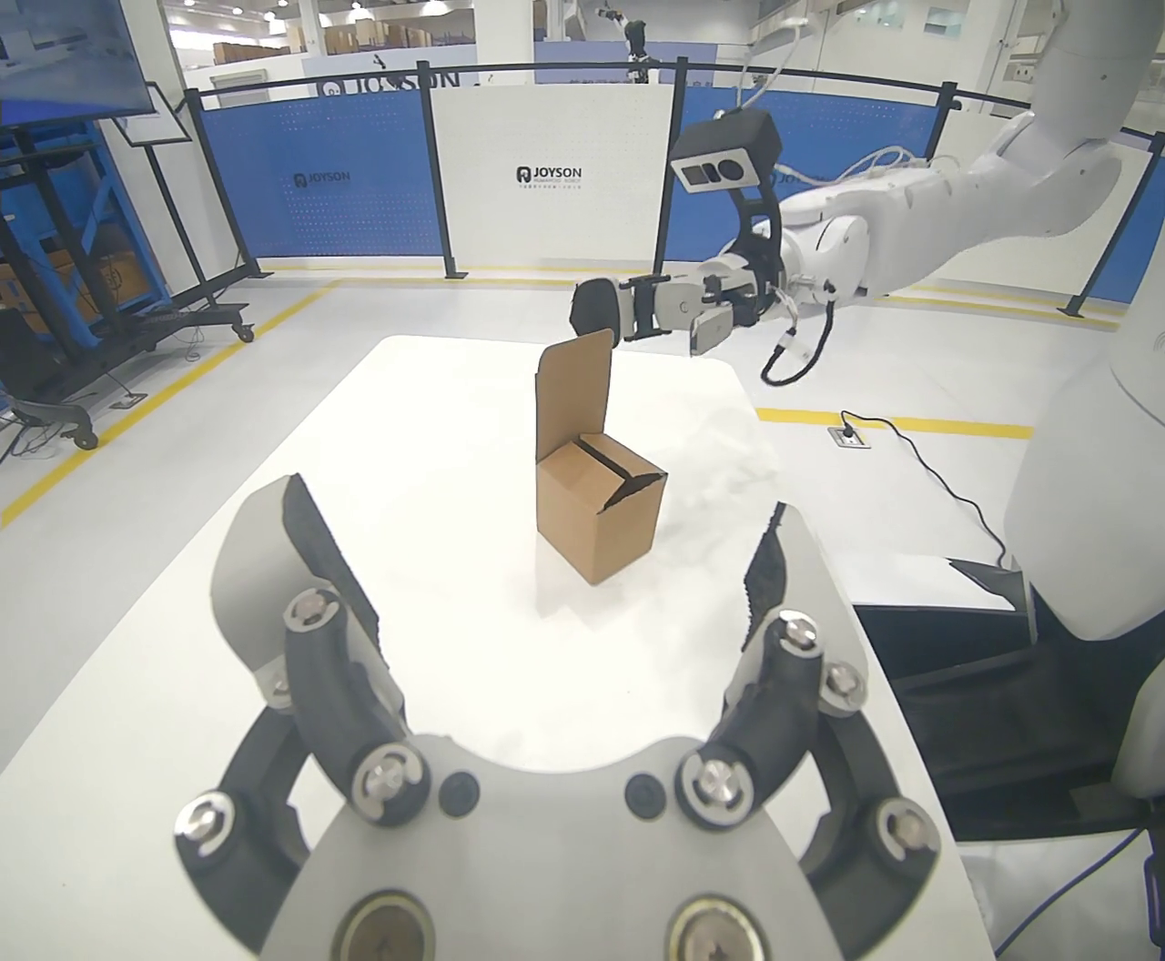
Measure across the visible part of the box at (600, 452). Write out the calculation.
Real size ≈ 20.0 cm
Opposite edges: (600, 331), (602, 580)
Size in the image = √((602 − 600)² + (580 − 331)²) = 249 px
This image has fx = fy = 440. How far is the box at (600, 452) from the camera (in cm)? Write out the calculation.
Distance from the camera = focal length × real size / size in the image = 440 × 20.0 / 249 = 35.3 cm
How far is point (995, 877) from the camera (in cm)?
37.2
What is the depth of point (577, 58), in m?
2.59
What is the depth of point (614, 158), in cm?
252.8
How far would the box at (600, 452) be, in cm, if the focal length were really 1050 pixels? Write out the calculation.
Distance from the camera = focal length × real size / size in the image = 1050 × 20.0 / 249 = 84.3 cm
